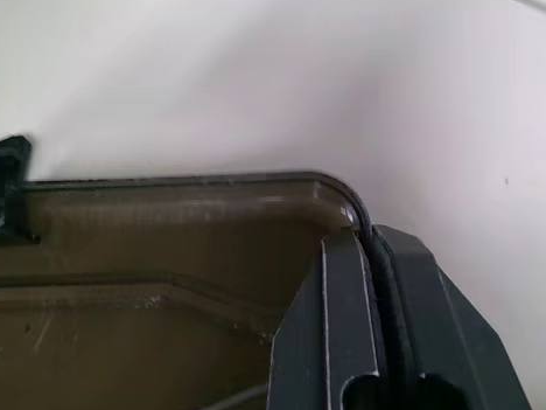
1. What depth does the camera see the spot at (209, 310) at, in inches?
4.0
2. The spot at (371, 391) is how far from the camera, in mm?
57
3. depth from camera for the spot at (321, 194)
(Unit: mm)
98
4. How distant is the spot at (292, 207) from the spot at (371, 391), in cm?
4.9
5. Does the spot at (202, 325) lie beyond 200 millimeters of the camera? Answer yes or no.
no
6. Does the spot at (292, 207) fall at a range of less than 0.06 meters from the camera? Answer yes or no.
no
